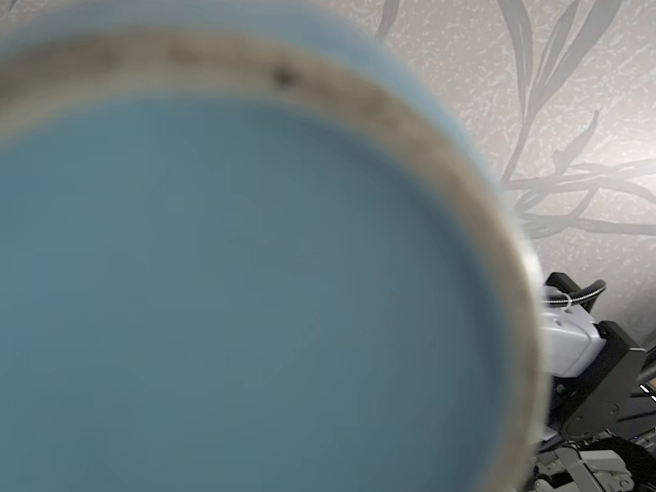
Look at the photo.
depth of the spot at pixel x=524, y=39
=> around 28 inches
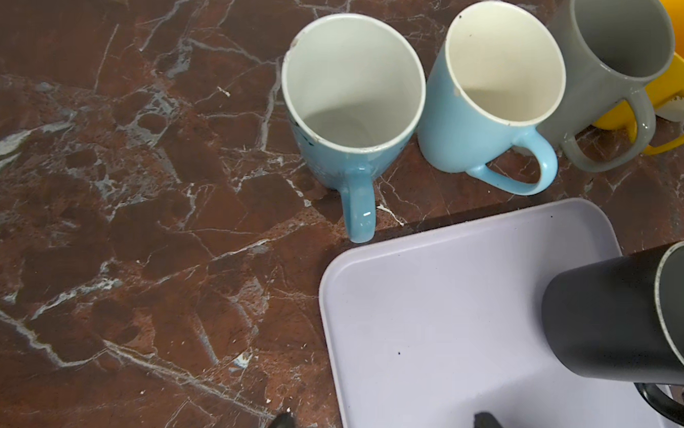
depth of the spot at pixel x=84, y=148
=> around 11 inches
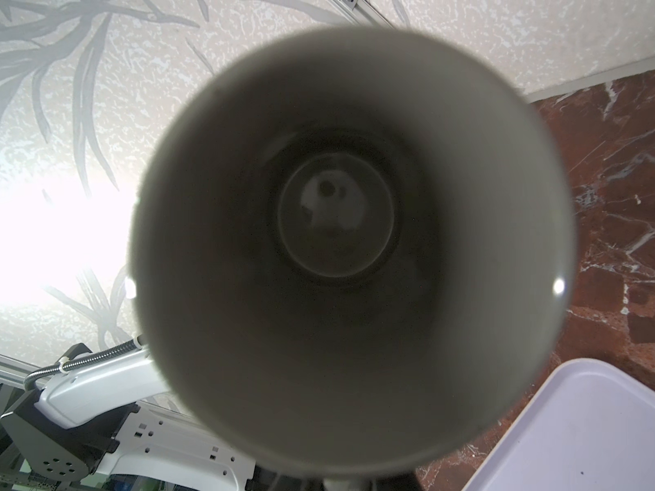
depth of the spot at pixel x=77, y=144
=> around 23 inches
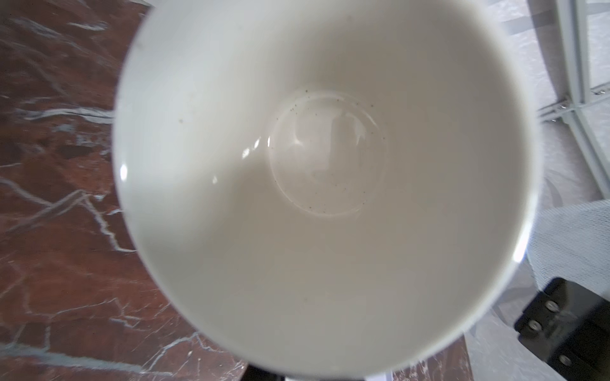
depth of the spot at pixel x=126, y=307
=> around 9 inches
